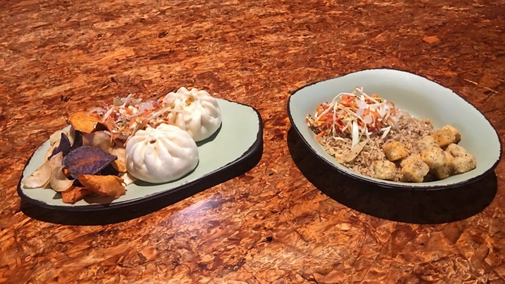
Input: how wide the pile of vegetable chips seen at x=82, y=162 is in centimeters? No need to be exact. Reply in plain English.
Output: The pile of vegetable chips seen at x=82, y=162 is approximately 11 centimeters in width.
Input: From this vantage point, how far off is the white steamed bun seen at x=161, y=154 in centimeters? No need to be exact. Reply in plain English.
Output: The photo places the white steamed bun seen at x=161, y=154 at a depth of 53 centimeters.
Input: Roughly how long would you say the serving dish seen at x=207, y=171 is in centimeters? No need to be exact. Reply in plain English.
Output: Measured end to end, the serving dish seen at x=207, y=171 is approximately 28 centimeters.
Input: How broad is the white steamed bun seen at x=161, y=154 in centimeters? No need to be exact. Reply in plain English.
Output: The true width of the white steamed bun seen at x=161, y=154 is 8 centimeters.
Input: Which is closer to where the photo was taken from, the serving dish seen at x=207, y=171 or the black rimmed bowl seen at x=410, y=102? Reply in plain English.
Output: Of the serving dish seen at x=207, y=171 and the black rimmed bowl seen at x=410, y=102, the camera is closer to the serving dish.
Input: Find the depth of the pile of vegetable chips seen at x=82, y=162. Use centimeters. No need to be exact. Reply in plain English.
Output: From the lens, the pile of vegetable chips seen at x=82, y=162 is about 52 centimeters away.
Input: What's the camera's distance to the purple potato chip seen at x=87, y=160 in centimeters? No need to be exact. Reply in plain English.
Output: The photo places the purple potato chip seen at x=87, y=160 at a depth of 52 centimeters.
